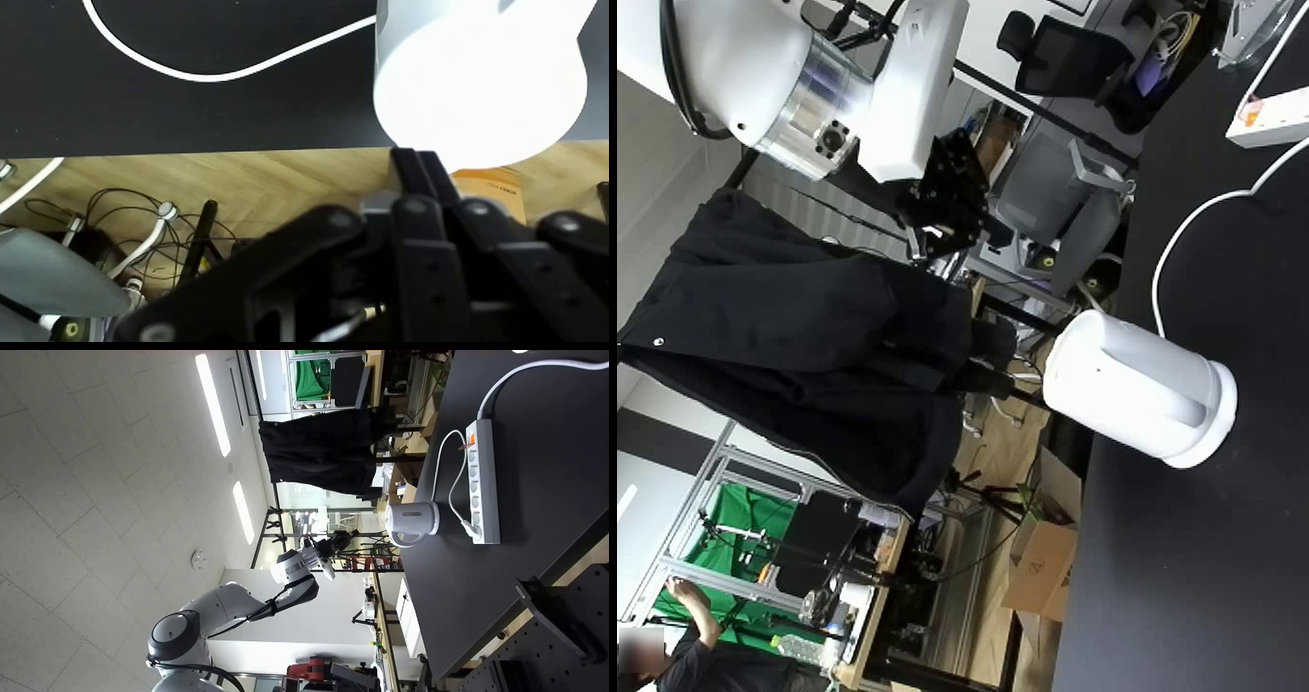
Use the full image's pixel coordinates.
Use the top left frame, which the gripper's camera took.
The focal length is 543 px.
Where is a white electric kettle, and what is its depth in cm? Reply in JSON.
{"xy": [483, 31], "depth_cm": 29.1}
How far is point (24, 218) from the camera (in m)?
2.47
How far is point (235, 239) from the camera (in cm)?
234.5
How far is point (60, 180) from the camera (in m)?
2.22
